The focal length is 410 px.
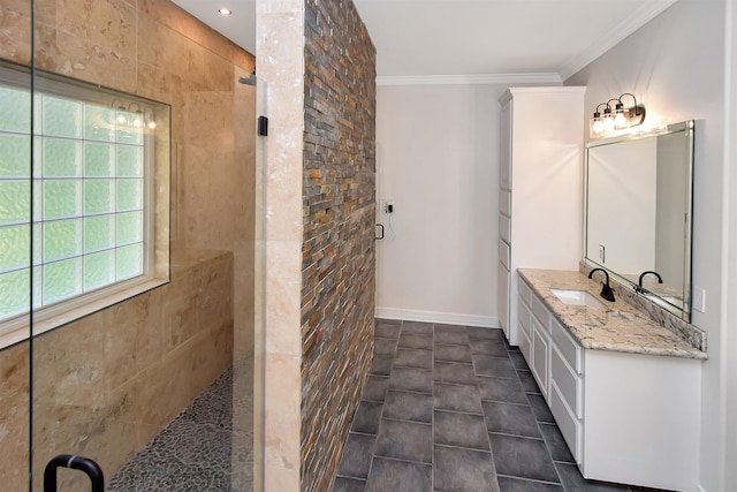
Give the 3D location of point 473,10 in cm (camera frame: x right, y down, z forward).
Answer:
(71, -158, 273)

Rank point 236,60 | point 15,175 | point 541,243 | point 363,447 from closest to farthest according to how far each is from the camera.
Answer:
point 15,175 → point 363,447 → point 236,60 → point 541,243

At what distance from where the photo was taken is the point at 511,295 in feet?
12.6

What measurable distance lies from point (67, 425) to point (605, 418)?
2346mm

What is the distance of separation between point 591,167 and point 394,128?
205 centimetres

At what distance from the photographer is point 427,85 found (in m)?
4.42

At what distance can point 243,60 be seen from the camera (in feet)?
9.64

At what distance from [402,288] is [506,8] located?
2.92 m

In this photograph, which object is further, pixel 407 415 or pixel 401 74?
pixel 401 74

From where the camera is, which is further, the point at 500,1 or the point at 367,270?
the point at 367,270

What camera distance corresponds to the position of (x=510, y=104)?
3.72 m

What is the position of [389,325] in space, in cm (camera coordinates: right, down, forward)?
(24, 88, 450)

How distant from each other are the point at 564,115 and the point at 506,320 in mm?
1967

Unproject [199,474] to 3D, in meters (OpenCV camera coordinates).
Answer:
(-0.62, 0.84, 1.49)

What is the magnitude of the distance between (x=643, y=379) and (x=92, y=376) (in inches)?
96.5

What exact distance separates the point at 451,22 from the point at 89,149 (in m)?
2.58

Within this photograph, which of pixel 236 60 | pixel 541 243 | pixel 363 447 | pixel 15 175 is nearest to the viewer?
pixel 15 175

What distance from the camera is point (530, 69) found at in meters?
4.03

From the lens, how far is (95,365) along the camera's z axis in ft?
4.52

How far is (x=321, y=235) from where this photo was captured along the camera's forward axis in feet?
6.02

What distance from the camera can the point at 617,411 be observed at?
2.11 m

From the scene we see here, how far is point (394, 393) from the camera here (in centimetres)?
307

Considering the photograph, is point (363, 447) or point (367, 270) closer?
point (363, 447)
